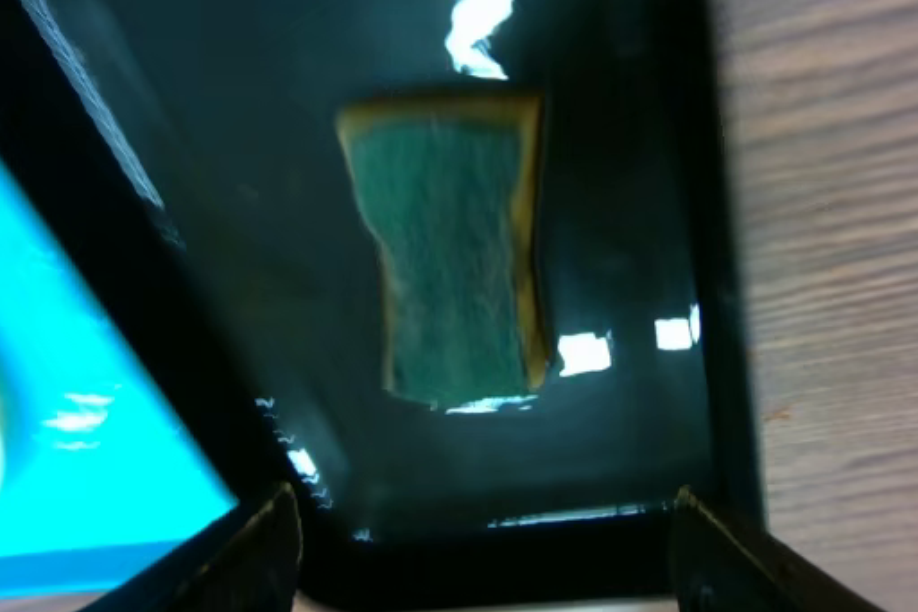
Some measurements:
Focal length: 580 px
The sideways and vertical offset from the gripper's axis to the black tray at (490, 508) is 0.3cm right and 11.6cm down.
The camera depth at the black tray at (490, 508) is 25.4cm.
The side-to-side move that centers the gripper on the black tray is 0.3cm right.
